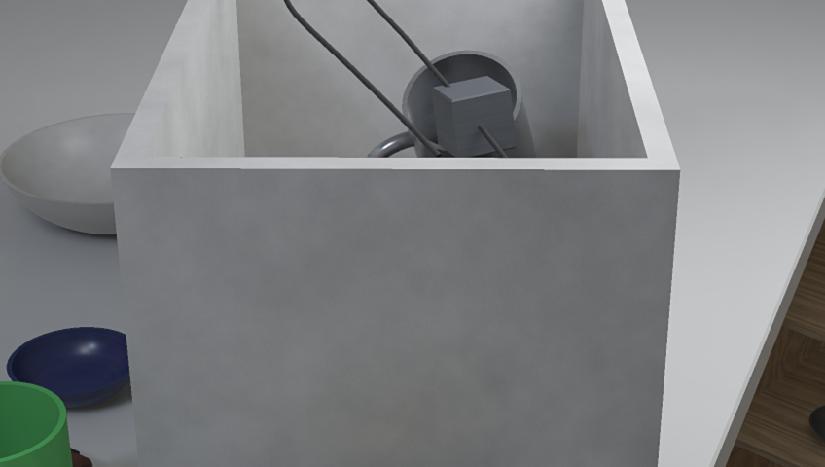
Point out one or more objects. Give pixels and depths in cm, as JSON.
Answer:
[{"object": "block", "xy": [472, 112], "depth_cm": 90.3}]

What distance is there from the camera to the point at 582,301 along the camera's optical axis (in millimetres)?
757

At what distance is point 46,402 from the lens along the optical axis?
2.582ft

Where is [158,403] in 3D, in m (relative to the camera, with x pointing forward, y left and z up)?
(0.786, 0.125, -0.084)

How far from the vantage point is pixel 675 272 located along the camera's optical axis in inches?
43.71

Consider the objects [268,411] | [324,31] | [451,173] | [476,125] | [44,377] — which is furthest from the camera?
[324,31]

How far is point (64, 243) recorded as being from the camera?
1155mm

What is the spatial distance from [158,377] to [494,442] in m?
0.169

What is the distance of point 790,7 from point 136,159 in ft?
3.447

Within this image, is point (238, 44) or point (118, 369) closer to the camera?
point (118, 369)

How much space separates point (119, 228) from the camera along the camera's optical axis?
2.442 ft

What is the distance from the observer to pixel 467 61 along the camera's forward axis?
98.5 cm

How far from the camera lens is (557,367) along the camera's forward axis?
77.3 cm

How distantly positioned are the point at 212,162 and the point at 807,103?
79.5cm

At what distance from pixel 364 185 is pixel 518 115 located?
0.240 m

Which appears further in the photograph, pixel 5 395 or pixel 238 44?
pixel 238 44

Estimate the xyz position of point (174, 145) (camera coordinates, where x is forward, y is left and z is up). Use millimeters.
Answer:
(828, 123, 46)

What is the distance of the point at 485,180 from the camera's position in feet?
2.396
